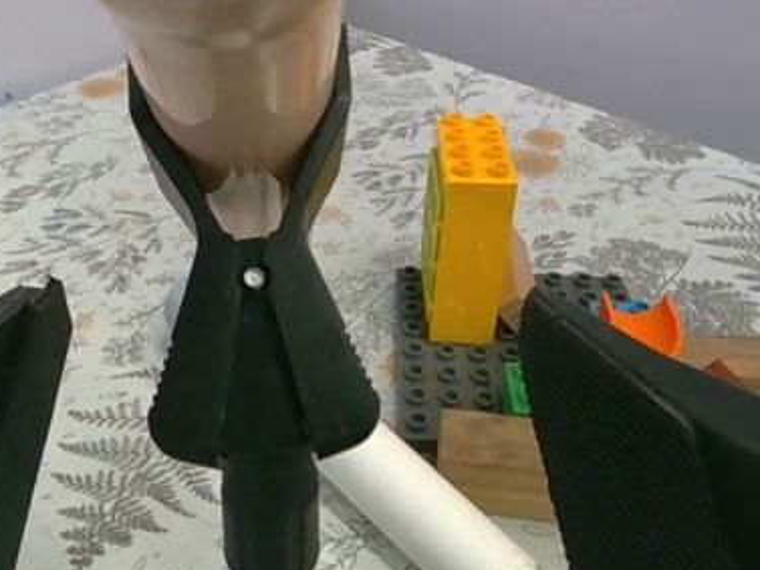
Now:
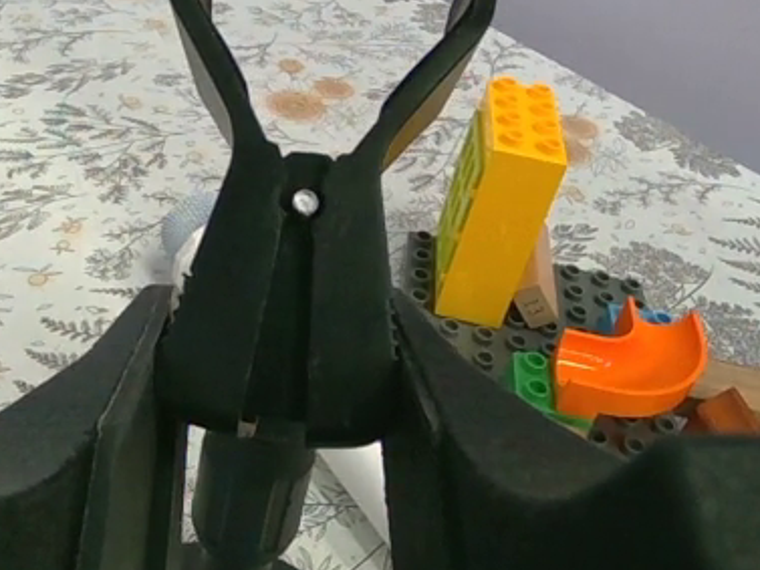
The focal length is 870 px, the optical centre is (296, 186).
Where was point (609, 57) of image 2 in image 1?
[567, 67]
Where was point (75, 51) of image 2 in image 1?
[63, 157]
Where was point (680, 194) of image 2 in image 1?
[650, 185]
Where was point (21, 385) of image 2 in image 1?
[58, 476]
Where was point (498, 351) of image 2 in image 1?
[494, 365]
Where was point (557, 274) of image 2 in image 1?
[540, 283]
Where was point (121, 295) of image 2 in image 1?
[138, 376]
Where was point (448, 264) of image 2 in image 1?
[433, 294]
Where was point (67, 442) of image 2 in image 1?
on the gripper
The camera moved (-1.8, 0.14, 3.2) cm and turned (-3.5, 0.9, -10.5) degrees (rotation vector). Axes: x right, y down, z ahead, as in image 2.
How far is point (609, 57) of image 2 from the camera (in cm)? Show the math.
In image 1: (567, 67)
Lens distortion: small
Corrected for the turn = (567, 67) rotated by (3.5, -0.9, 10.5) degrees = (576, 64)
Parallax in x = 576 - 609 = -33 px
Pixels from centre = 576 - 296 = 280 px
Depth = (focal length · move right - pixels from centre · move ahead) / parallax = (870 · (-1.8) - 280 · 3.2) / (-33) = (-1566 - 896) / (-33) = -2462 / (-33) = 74.6 cm
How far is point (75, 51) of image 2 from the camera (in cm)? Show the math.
In image 1: (63, 157)
Lens distortion: small
Corrected for the turn = (63, 157) rotated by (3.5, -0.9, 10.5) degrees = (61, 60)
Parallax in x = 61 - 75 = -14 px
Pixels from centre = 61 - 296 = -235 px
Depth = (focal length · move right - pixels from centre · move ahead) / parallax = (870 · (-1.8) - (-235) · 3.2) / (-14) = (-1566 - (-752)) / (-14) = -814 / (-14) = 58.1 cm
